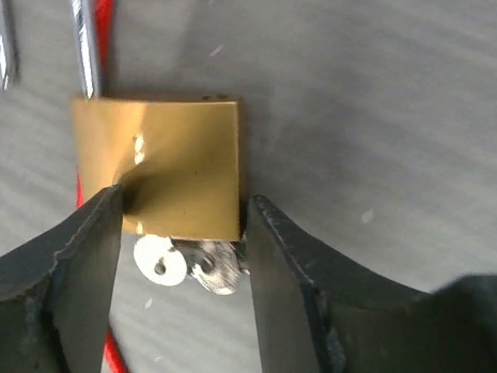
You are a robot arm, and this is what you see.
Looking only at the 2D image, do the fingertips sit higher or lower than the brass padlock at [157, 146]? lower
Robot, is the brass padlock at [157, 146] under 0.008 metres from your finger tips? no
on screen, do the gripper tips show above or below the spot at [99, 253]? above
